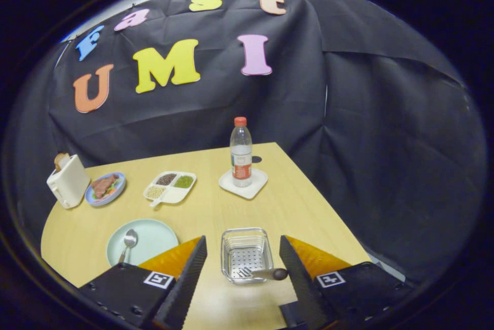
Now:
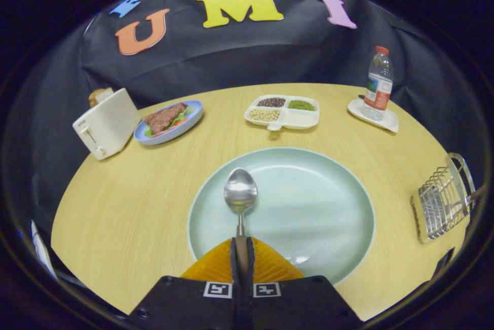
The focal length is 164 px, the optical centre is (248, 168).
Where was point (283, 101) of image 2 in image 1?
[173, 178]
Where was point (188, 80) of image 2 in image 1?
[125, 145]
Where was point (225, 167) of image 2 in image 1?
[123, 227]
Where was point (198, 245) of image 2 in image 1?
[111, 262]
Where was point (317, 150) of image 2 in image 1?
[174, 219]
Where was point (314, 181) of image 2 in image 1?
[161, 239]
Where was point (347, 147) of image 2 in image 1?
[196, 217]
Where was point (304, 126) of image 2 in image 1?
[174, 202]
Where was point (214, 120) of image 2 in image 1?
[131, 191]
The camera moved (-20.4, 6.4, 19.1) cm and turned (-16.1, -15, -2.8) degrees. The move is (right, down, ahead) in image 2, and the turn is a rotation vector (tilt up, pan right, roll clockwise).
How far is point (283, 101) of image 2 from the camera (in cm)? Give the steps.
Same point in image 1: (173, 178)
Lens distortion: too large to triangulate
Depth ~ 38.2 cm
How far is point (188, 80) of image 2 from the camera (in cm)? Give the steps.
Same point in image 1: (125, 145)
Lens distortion: too large to triangulate
Depth ~ 60.7 cm
